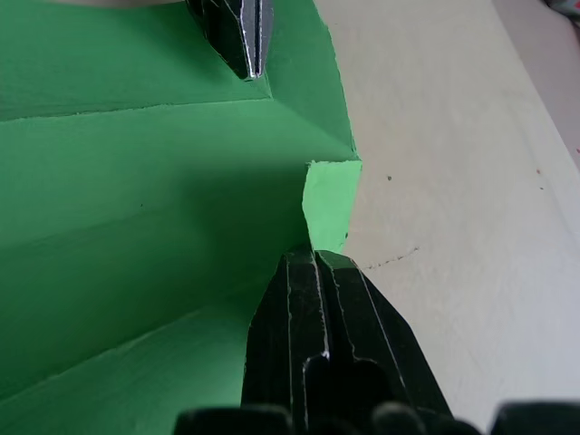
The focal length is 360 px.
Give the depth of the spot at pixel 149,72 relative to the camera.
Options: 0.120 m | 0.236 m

0.120 m

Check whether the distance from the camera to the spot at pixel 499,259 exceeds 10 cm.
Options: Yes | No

Yes

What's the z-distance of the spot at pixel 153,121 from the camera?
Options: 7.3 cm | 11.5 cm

11.5 cm

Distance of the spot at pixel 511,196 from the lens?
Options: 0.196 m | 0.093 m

0.196 m

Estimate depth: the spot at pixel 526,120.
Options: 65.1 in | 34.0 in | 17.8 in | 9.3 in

9.3 in

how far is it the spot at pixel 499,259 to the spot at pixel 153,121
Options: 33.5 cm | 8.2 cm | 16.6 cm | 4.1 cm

16.6 cm

